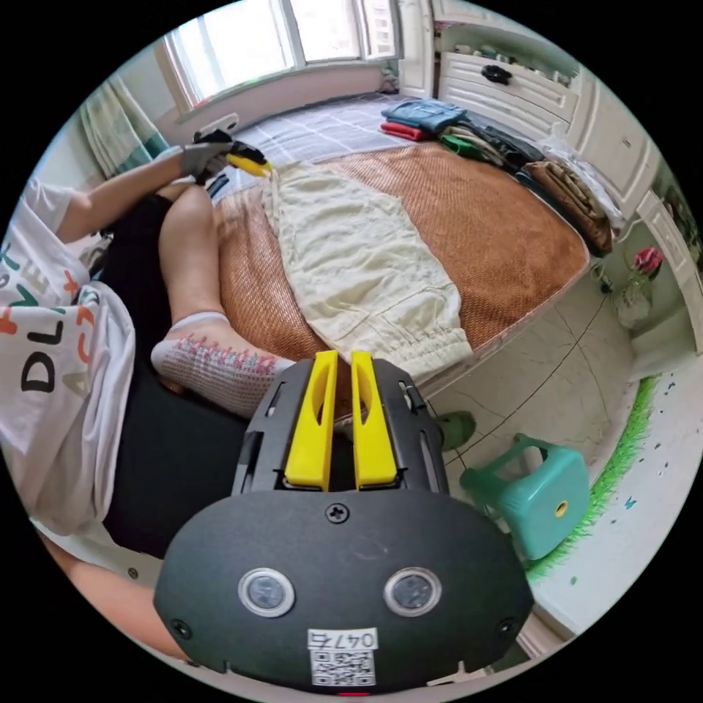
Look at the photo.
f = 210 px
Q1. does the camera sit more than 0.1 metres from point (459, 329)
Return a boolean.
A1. true

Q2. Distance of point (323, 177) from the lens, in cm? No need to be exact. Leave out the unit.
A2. 39

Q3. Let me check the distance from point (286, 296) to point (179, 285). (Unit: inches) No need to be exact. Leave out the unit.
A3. 7

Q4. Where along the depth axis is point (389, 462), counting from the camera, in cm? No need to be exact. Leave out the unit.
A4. 6

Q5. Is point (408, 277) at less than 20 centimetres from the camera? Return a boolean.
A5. false

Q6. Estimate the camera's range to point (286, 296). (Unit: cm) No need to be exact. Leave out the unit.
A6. 28

